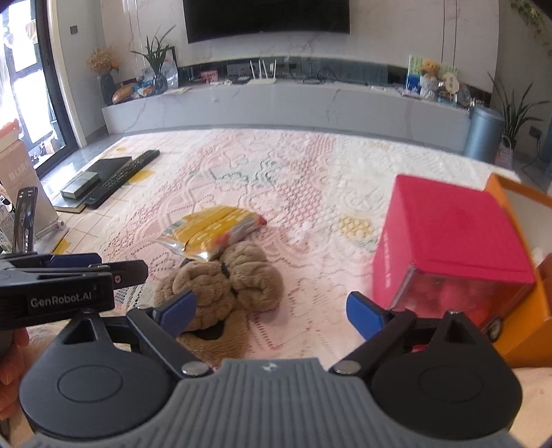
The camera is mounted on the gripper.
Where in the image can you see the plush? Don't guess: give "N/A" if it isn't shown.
(x=227, y=279)
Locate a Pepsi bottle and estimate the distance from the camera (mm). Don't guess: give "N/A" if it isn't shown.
N/A
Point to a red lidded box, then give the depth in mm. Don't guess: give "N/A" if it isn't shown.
(x=448, y=227), 160 mm
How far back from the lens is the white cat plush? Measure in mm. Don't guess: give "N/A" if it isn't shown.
N/A
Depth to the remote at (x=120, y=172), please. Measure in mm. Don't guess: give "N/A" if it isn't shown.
489 mm from the camera.
